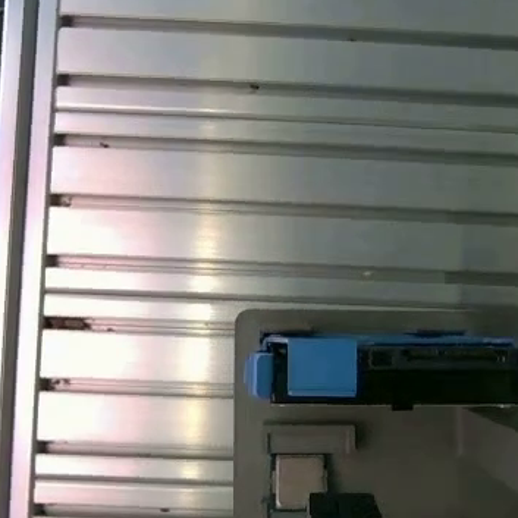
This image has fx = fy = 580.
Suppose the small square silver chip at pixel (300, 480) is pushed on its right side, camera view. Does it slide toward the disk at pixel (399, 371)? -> No
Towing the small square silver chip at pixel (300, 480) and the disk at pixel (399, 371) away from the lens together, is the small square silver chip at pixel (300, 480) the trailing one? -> No
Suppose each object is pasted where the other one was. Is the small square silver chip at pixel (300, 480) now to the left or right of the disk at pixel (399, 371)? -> Right
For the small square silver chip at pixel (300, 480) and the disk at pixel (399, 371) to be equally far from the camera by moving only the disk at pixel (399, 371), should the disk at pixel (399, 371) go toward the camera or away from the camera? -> Away from the camera
